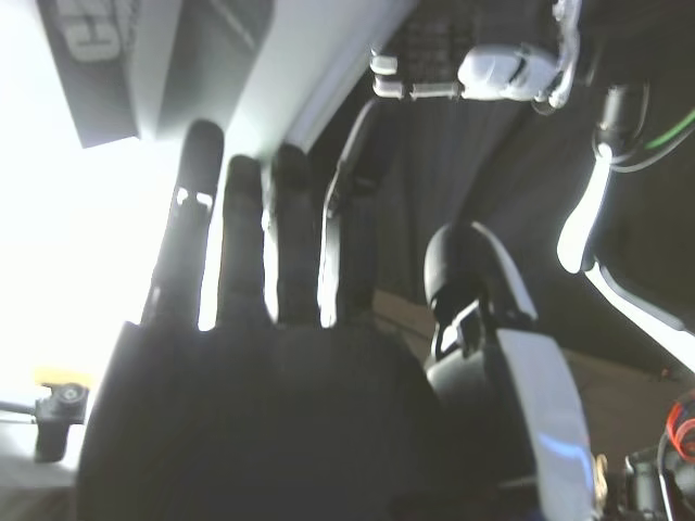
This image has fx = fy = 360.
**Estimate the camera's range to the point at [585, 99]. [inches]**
I'd estimate 36 in.

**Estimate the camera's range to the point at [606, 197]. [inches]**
I'd estimate 23 in.

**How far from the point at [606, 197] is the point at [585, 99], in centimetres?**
Just about 52 cm.

